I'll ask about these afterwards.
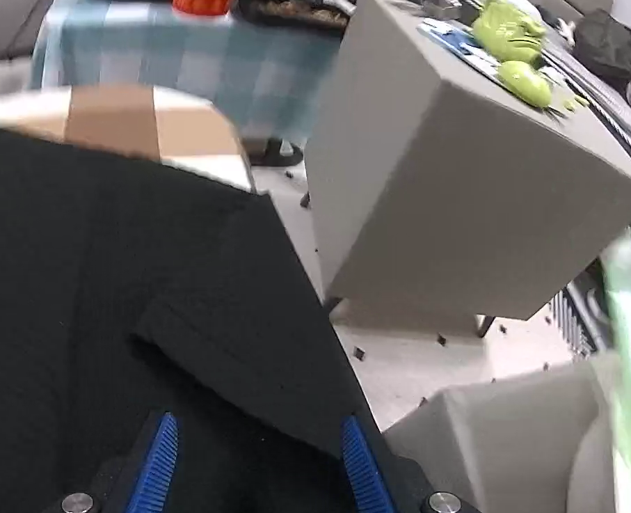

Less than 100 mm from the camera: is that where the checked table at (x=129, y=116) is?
no
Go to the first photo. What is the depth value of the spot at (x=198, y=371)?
roughly 163 mm
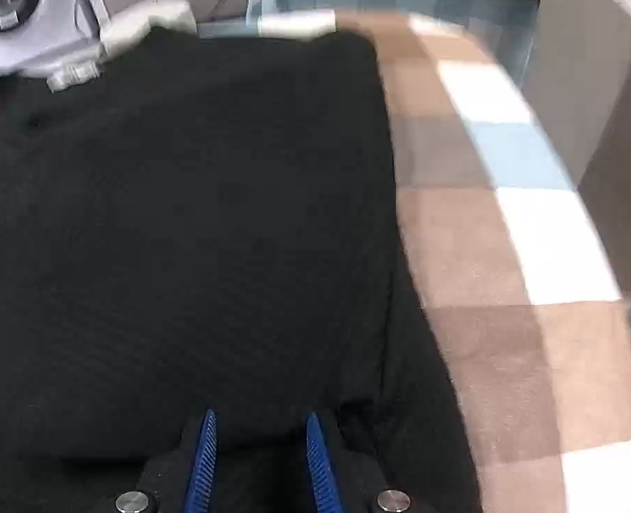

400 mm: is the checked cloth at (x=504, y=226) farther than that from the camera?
no
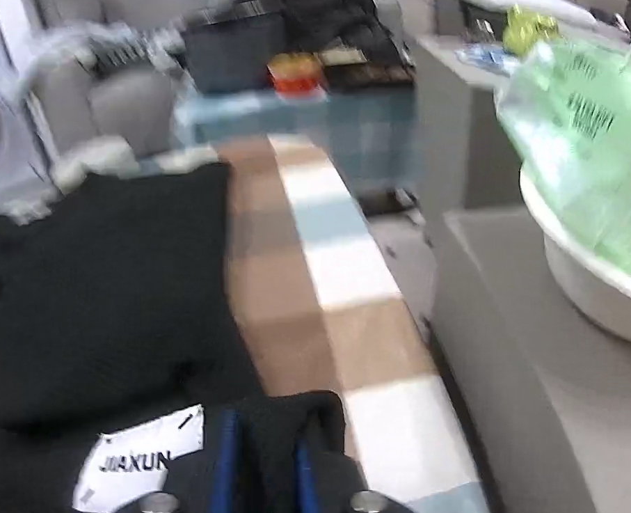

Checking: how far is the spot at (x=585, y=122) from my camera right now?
roughly 169 mm
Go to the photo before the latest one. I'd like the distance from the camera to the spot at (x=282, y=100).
roughly 247 mm
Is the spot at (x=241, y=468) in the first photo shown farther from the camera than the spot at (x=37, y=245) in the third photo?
no
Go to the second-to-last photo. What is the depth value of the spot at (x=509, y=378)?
roughly 158 mm
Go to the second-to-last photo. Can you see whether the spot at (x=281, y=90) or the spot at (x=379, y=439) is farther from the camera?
the spot at (x=281, y=90)
